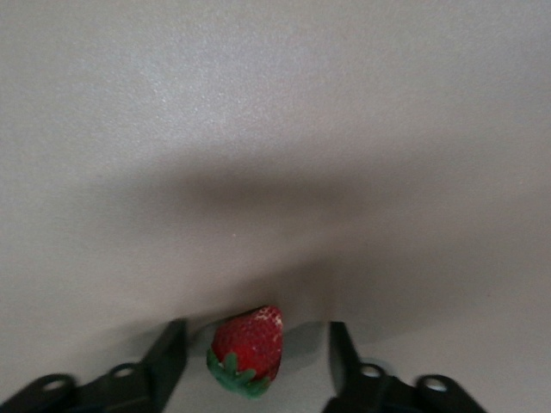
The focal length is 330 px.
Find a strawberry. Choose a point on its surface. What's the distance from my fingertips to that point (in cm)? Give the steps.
Where the fingertips would meet: at (257, 336), depth ~ 16.4 cm
Strawberry: at (244, 354), depth ~ 12.8 cm
Forward = object depth - fingertip depth = 12.8 - 16.4 = -3.6 cm
Right of the fingertips ~ -0.3 cm
Down from the fingertips ~ -0.7 cm
Straight-line distance = sqrt(forward**2 + right**2 + down**2) = sqrt((-3.6)**2 + (-0.3)**2 + (-0.7)**2) = 3.7 cm
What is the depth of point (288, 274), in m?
0.14
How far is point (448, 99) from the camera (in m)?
0.14
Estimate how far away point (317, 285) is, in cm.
14.5
